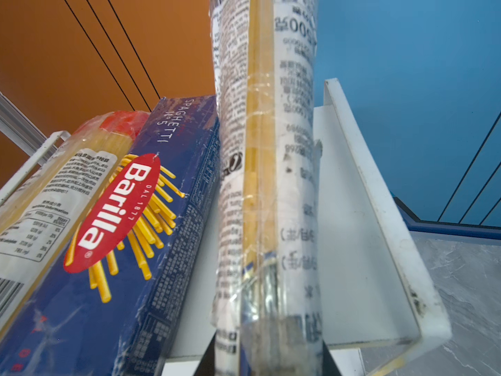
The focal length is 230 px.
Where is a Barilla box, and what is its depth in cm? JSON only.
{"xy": [77, 359], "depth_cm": 8.6}
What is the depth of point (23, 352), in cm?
8.7
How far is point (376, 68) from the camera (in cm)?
30.8
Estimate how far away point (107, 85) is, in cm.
42.8
